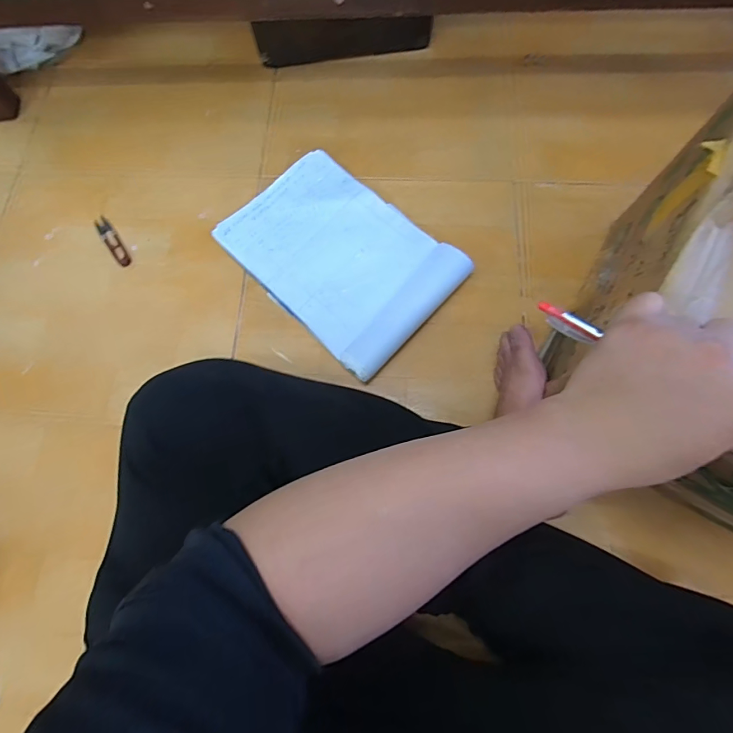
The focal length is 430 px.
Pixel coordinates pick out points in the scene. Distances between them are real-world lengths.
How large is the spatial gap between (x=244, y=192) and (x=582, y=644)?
2.396ft

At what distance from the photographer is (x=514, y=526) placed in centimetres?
24.0

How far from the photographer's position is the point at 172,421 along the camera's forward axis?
1.206ft

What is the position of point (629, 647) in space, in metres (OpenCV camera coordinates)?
(0.262, 0.278, 0.459)

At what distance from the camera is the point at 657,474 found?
9.29 inches

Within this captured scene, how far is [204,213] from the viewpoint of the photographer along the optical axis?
0.669 meters

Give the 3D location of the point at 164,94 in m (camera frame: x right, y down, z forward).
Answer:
(-0.357, -0.482, 0.730)

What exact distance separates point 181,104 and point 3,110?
28.5 cm

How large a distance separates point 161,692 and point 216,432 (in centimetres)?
22.2

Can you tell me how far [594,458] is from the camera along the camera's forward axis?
243 millimetres

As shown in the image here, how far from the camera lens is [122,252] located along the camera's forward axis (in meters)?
0.645

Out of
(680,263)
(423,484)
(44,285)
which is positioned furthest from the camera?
(44,285)

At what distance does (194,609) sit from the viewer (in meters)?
0.197

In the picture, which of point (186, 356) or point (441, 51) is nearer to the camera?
point (186, 356)

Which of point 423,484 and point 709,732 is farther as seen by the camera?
point 709,732

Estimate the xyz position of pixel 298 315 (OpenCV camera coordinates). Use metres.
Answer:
(-0.095, -0.073, 0.602)

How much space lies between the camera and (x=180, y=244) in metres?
0.652

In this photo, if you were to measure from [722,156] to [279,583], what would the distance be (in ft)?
1.324

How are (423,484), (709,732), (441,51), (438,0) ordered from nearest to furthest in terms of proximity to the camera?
(423,484), (709,732), (438,0), (441,51)

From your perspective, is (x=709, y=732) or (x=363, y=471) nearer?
(x=363, y=471)

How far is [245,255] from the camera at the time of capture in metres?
0.622

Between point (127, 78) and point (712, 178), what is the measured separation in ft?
2.914

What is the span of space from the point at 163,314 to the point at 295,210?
0.804ft
